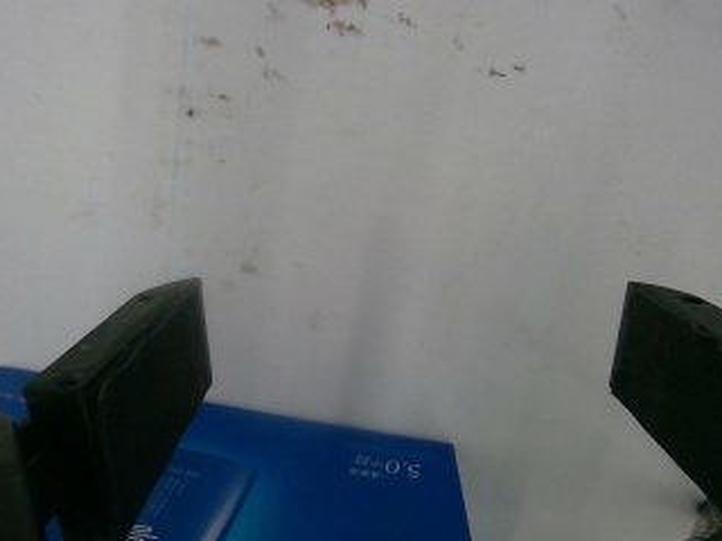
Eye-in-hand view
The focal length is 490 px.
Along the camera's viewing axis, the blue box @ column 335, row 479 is 0.216 meters out.
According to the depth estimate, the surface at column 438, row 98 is 0.215 meters from the camera.
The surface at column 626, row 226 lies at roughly 0.225 meters from the camera.
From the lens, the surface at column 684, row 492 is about 0.258 meters away.
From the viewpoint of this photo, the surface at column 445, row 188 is 0.225 meters away.
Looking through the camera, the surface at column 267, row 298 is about 0.242 meters away.
